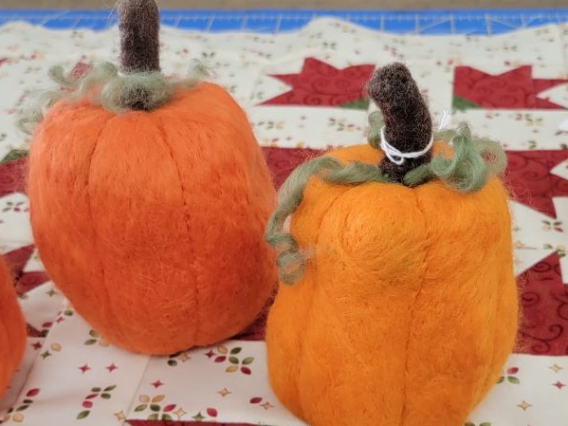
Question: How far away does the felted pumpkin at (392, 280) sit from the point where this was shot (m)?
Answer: 0.52 meters

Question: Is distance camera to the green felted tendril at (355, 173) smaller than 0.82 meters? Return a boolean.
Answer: True

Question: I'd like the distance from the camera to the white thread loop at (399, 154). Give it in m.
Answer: 0.53 meters

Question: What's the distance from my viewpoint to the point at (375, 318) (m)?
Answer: 0.53 meters

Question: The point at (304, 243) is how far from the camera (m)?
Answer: 0.54 meters

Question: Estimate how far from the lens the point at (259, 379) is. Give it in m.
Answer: 0.62 meters

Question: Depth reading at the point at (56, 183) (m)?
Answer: 0.59 meters

